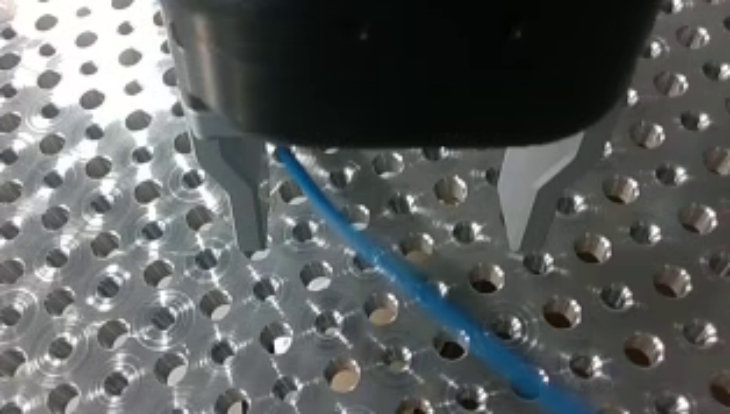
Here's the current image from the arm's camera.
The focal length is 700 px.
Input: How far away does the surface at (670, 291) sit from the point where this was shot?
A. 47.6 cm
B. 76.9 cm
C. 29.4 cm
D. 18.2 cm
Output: D
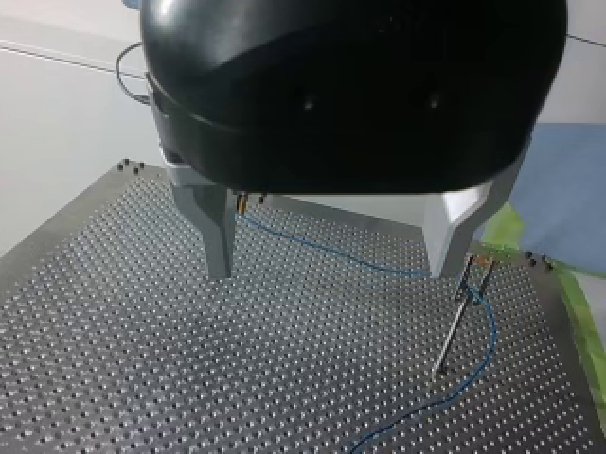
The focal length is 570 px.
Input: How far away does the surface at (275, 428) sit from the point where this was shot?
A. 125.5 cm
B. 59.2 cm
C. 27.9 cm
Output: B
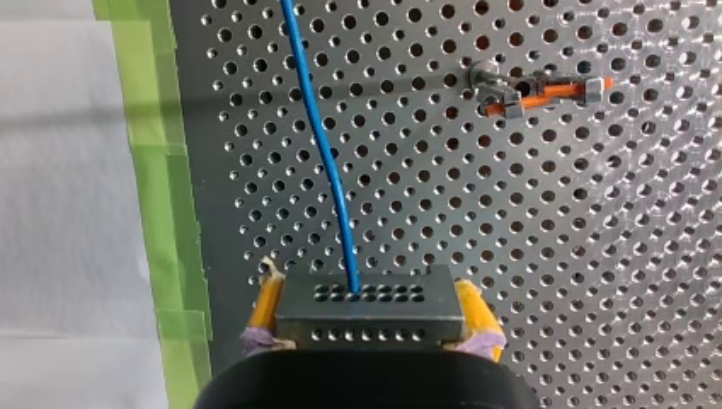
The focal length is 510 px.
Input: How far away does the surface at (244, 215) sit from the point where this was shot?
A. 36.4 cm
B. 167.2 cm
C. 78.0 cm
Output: A
